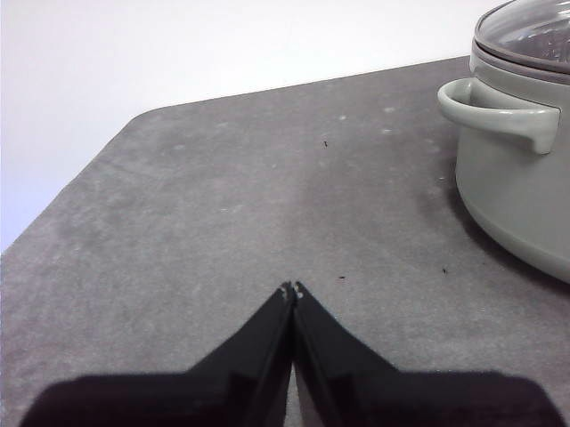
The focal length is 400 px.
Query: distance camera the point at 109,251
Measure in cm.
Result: That's 39.4 cm.
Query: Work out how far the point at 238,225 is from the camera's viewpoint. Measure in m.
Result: The point at 238,225 sits about 0.392 m away.
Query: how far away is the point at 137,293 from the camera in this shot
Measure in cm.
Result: Depth: 33.4 cm.
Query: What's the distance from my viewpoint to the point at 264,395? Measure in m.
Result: The depth is 0.082 m.
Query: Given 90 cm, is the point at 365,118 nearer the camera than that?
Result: Yes.
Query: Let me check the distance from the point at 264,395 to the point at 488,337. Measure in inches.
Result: I'd say 8.1 in.
